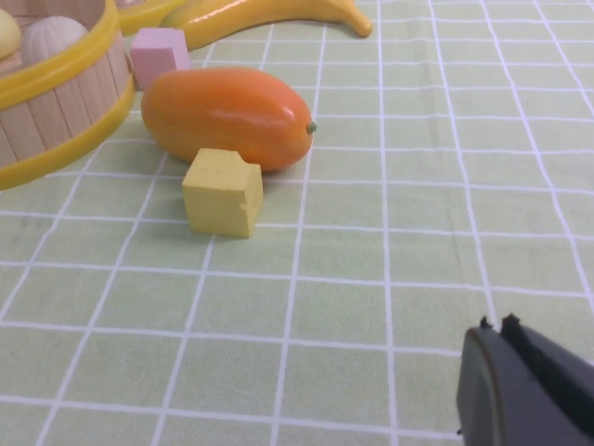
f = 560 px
I need to know which is nearer the camera, point 394,236 or point 485,388. Use a full sentence.
Answer: In the depth comparison of point 394,236 and point 485,388, the closer one is point 485,388.
Say the depth of point 541,47. Use a full sentence.
Answer: Point 541,47 appears at a camera distance of 16.9 inches.
Need depth of point 560,223 from the camera. Use a full sentence.
Answer: The z-distance from the camera to point 560,223 is 11.8 inches.
Quick one: depth of point 6,208? Use a full sentence.
Answer: The camera's distance to point 6,208 comes out to 13.3 inches.
